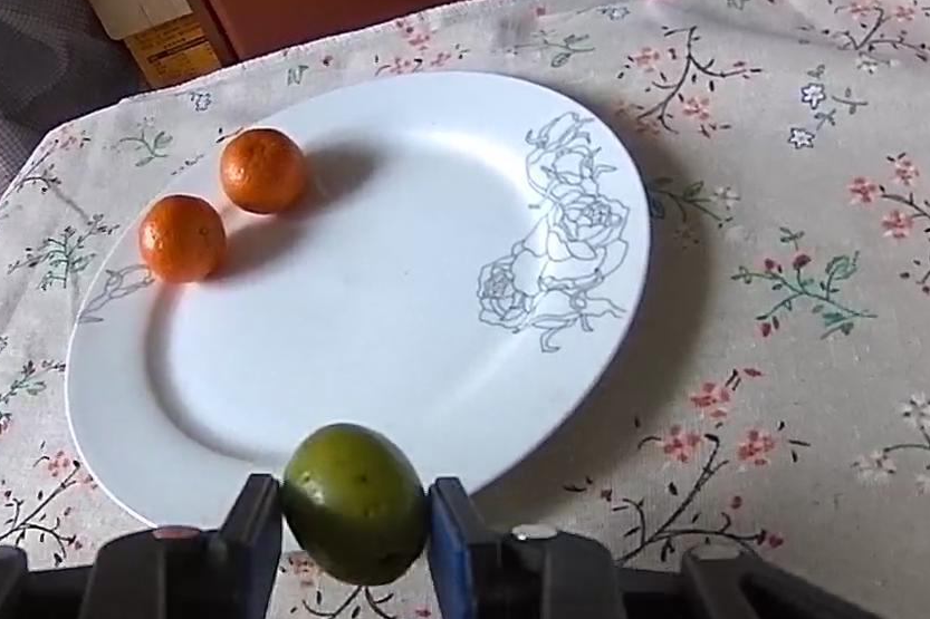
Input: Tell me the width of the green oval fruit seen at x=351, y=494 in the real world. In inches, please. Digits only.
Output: 1.1
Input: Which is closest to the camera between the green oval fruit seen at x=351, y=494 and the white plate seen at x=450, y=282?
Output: green oval fruit
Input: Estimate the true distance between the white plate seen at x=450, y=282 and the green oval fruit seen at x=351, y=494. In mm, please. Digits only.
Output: 140
